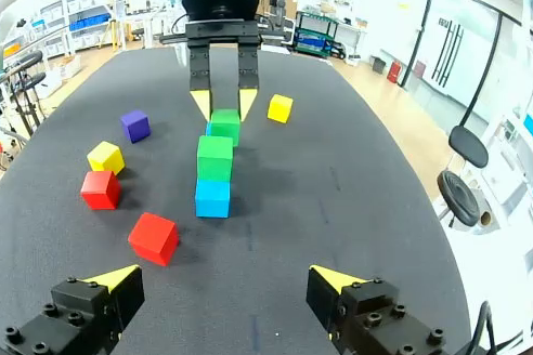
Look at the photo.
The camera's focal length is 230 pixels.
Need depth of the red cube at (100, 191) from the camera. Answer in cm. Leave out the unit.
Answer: 19.1
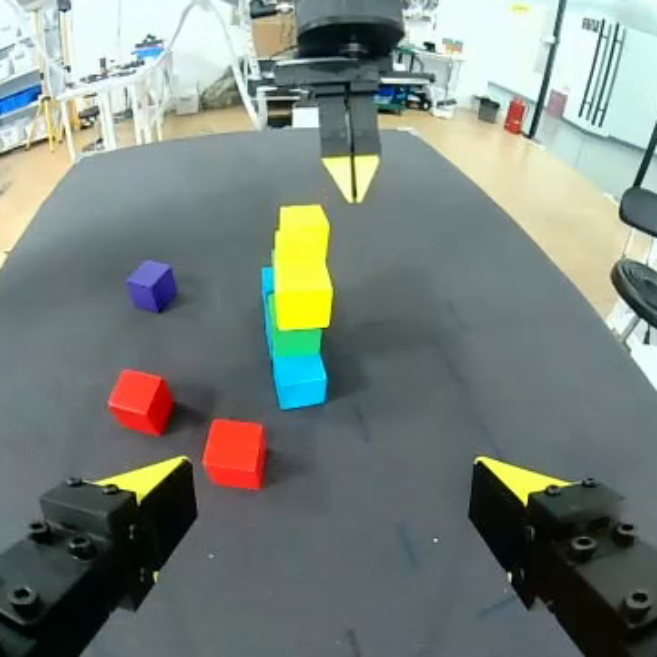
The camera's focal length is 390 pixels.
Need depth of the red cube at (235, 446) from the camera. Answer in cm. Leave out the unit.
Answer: 19.8
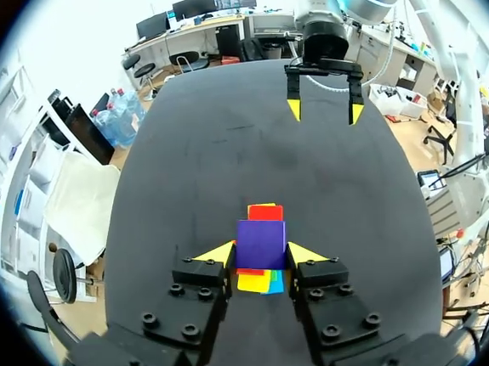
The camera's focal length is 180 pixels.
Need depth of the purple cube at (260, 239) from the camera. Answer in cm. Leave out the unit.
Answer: 10.5
